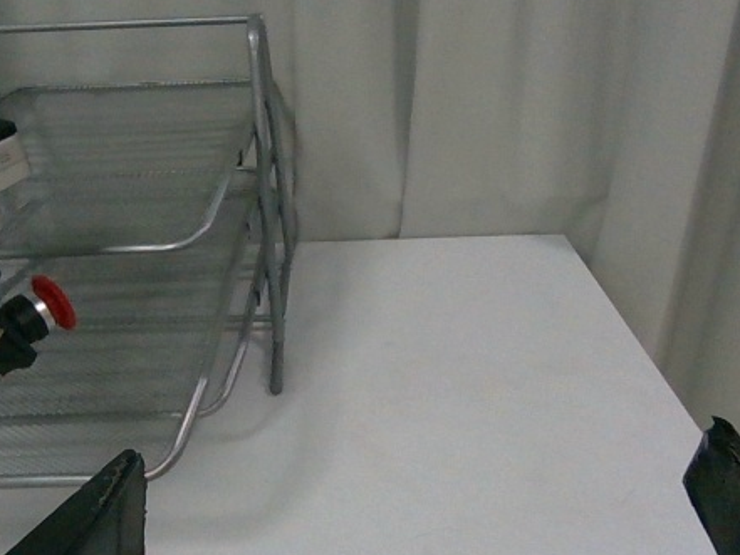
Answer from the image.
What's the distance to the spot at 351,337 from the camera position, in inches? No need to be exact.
24 in

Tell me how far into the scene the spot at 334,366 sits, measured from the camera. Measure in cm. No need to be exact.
57 cm

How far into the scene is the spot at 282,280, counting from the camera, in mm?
658 mm

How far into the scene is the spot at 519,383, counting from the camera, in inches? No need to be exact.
22 in

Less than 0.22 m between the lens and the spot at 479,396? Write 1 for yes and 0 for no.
0

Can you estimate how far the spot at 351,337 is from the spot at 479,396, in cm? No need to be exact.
13 cm

